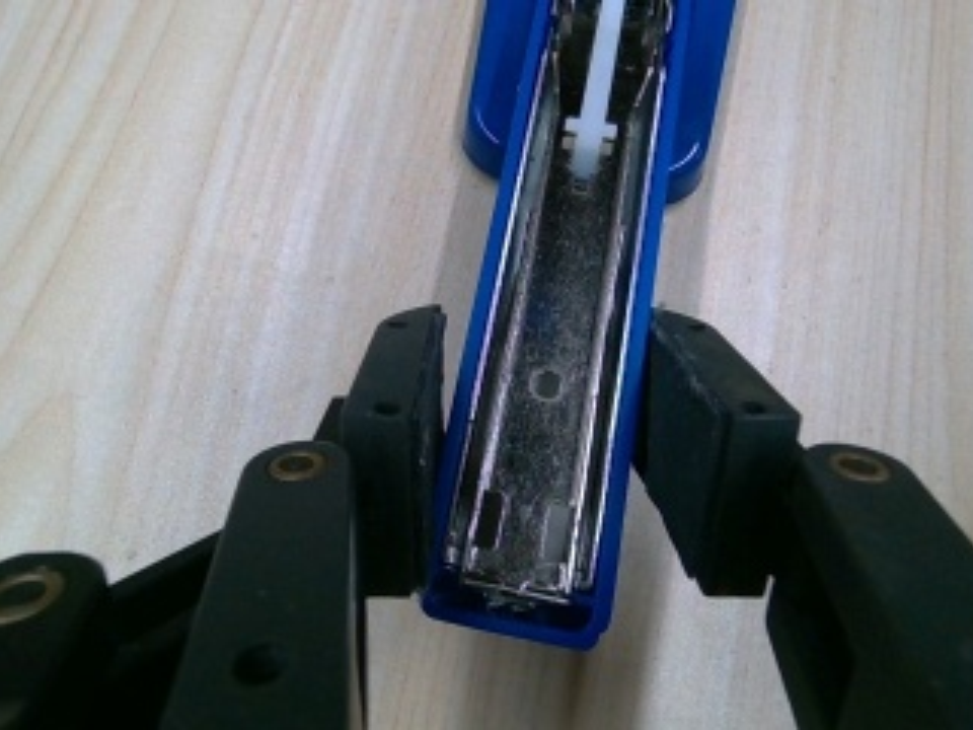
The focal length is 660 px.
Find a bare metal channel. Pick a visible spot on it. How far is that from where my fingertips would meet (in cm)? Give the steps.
Where the fingertips would meet: at (552, 409), depth ≈ 11.4 cm
Bare metal channel: at (530, 506), depth ≈ 8.0 cm
Ahead = object depth - fingertip depth = 8.0 - 11.4 = -3.4 cm
Right of the fingertips ≈ -0.5 cm
Down from the fingertips ≈ 0.9 cm
Distance = sqrt(ahead^2 + right^2 + down^2) = sqrt((-3.4)^2 + (-0.5)^2 + 0.9^2) = 3.6 cm
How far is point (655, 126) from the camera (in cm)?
9.3
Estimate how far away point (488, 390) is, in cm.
8.4
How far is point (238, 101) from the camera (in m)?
0.143
